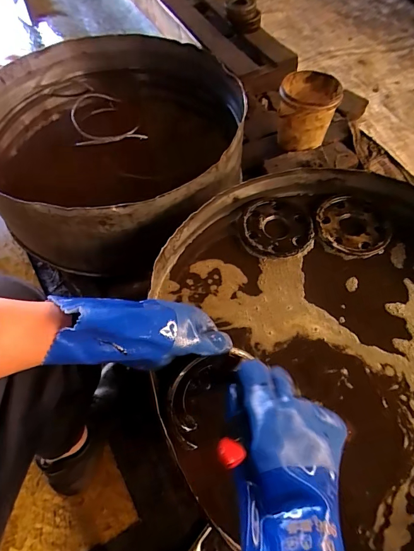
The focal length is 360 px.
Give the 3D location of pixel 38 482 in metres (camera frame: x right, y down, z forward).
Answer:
(-0.311, 0.384, 0.669)

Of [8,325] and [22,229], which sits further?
[22,229]

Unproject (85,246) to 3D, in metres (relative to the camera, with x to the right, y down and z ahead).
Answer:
(-0.215, -0.051, 0.638)

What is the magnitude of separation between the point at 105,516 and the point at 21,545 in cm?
14.5

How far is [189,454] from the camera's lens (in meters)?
0.432

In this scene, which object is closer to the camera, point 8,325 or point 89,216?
point 8,325

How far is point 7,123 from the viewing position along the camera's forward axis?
2.723ft

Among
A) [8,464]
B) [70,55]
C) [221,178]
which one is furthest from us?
[70,55]

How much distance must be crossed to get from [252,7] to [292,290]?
0.982 meters

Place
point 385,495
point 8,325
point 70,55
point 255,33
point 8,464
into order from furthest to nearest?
point 255,33 → point 70,55 → point 385,495 → point 8,464 → point 8,325

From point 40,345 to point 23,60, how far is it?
0.727 metres

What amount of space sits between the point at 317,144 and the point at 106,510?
959 millimetres

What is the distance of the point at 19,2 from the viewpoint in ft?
4.724

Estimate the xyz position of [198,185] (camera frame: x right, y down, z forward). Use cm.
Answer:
(-1.4, -14.6, 58.8)

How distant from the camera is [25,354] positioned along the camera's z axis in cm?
33.2

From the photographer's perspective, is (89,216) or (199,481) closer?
(199,481)

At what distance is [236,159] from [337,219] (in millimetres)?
214

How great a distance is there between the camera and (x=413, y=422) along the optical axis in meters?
0.446

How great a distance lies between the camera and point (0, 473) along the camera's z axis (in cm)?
36.0

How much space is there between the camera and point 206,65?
778mm

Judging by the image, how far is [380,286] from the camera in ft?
1.763

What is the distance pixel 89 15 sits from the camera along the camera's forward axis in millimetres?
1258

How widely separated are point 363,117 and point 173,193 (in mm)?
797
